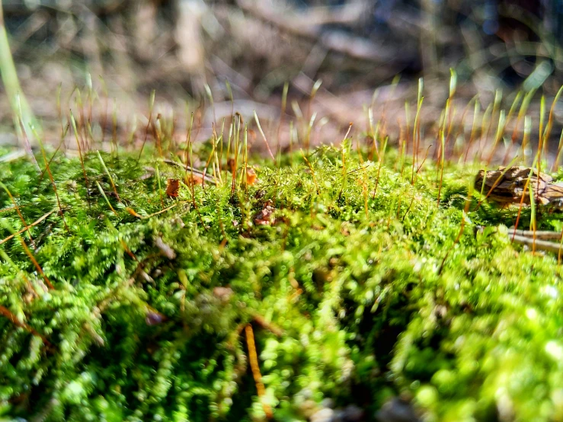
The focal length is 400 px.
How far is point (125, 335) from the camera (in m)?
0.063
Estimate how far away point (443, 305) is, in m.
0.061
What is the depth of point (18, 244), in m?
0.076
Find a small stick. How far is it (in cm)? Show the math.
Location: (257, 369)
Endpoints: (246, 325), (268, 418)
Size in the image = sqrt((268 - 246)**2 + (418 - 325)**2) = 96 px
Real size ~ 1.4 cm
Depth = focal length * real size / size in the image = 400 * 1.4 / 96 = 5.8 cm
